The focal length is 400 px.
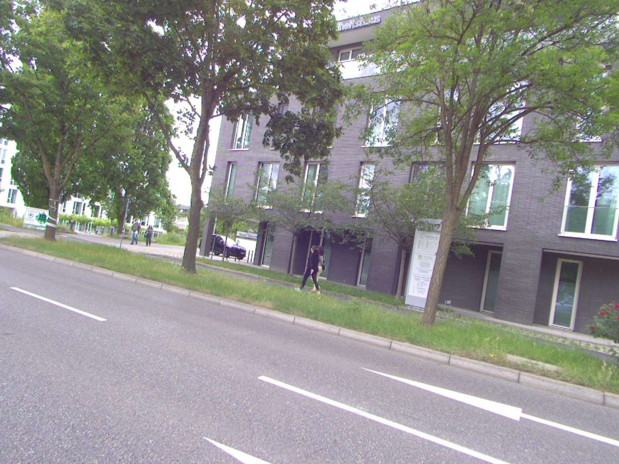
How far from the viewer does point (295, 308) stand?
8.52m

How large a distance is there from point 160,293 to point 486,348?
7.16m

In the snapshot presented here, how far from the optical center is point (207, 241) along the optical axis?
2627 cm

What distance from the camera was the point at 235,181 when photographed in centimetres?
2529

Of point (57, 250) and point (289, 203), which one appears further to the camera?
point (289, 203)

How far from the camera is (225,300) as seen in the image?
29.0 feet

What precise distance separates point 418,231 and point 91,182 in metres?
27.3

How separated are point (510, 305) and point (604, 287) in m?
3.44

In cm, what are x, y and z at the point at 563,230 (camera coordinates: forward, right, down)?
(1514, 953, -4)

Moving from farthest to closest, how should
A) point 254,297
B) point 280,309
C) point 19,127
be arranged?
point 19,127, point 254,297, point 280,309

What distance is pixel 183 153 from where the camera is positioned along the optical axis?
1220 cm

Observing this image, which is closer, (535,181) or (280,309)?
(280,309)

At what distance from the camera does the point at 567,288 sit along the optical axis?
16.1 meters

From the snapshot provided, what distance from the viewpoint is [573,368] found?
6.40m

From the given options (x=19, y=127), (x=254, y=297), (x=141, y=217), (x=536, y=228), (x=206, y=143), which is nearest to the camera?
(x=254, y=297)

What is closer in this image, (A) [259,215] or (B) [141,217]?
(A) [259,215]

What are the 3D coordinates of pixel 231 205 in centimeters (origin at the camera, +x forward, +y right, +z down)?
(2088, -410, -131)

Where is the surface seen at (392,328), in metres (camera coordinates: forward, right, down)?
(7.32, 1.52, 1.72)

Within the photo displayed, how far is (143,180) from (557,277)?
32345 mm

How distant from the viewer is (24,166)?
29.4m

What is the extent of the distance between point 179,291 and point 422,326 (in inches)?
225

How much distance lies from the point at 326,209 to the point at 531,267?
27.8 feet

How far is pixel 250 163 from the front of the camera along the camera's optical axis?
2474cm
